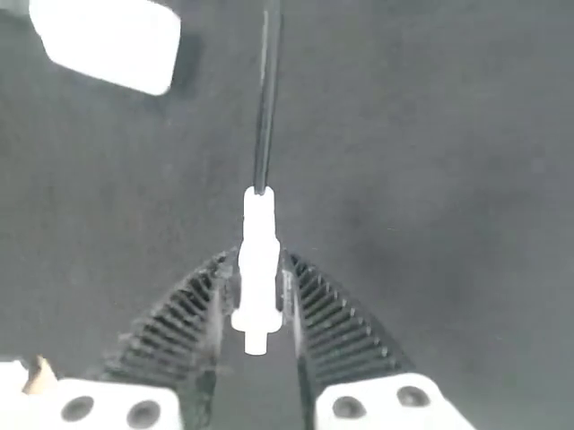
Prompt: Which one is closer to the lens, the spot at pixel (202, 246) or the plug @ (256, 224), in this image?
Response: It looks like the plug @ (256, 224) is nearer.

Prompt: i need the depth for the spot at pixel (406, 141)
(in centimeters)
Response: Roughly 22.1 cm from the viewpoint.

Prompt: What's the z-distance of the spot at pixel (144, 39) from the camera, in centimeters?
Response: The camera is 17.7 cm from the spot at pixel (144, 39).

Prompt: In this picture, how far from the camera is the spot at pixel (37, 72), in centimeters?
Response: I'd say 18.5 cm.

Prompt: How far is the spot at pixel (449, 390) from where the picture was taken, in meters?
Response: Around 0.290 m.

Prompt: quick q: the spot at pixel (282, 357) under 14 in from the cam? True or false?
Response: true

